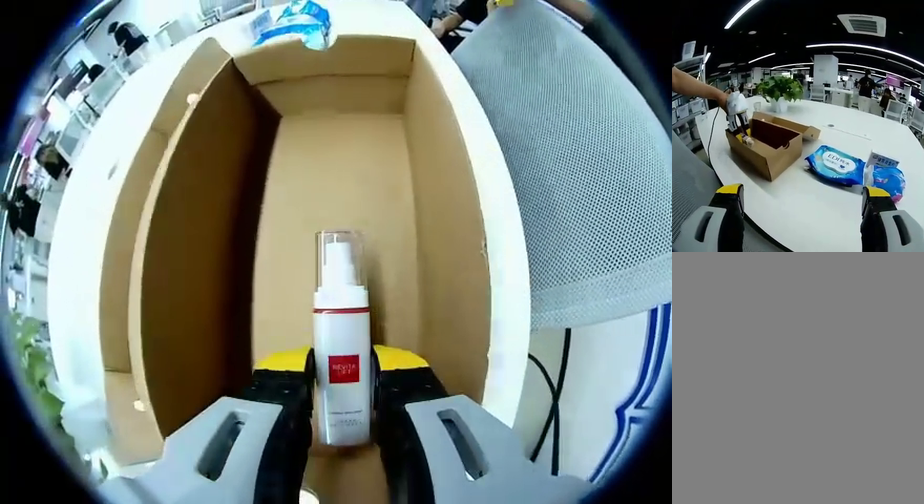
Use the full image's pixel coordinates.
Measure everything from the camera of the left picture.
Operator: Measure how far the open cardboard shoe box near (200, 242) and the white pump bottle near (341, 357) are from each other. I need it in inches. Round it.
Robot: My estimate is 4 in.
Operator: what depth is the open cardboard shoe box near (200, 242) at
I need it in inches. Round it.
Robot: It's 5 in away.
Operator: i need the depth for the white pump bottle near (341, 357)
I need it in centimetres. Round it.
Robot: 10 cm from the camera.
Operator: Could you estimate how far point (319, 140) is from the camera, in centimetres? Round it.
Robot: It's 19 cm away.
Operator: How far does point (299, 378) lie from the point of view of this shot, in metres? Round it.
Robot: Around 0.08 m.
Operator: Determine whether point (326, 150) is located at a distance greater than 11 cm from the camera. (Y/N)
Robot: Y
